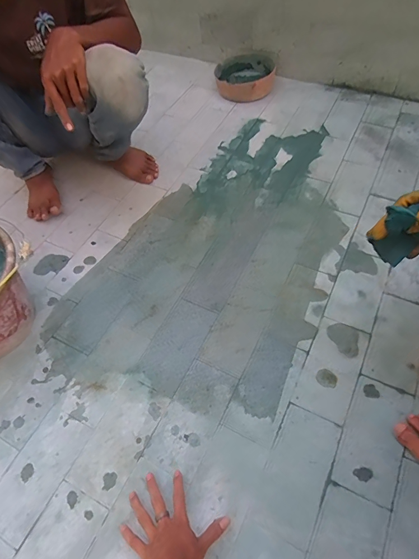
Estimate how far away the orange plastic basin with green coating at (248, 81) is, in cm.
124.2
